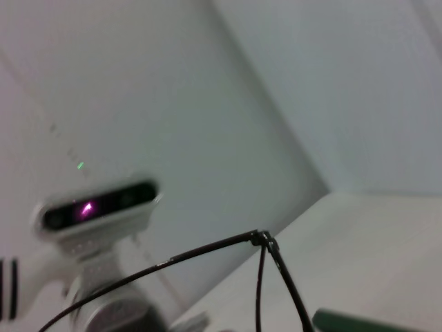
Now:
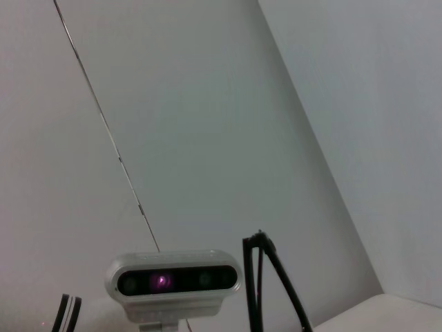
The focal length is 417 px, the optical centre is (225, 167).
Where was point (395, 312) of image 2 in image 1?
[341, 207]
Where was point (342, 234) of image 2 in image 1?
[282, 146]
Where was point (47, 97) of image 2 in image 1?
out of view
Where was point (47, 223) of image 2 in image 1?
out of view
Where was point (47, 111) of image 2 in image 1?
out of view
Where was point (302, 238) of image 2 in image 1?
[245, 159]
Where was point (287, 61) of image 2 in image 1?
out of view
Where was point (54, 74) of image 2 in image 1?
out of view
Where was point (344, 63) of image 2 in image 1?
out of view
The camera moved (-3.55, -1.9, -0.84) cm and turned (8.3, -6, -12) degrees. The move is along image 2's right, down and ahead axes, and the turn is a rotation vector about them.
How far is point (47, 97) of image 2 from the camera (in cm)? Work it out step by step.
In image 1: out of view, so can't triangulate
Estimated depth: about 68.9 cm
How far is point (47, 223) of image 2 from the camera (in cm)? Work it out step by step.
In image 1: out of view, so can't triangulate
Estimated depth: about 69.2 cm
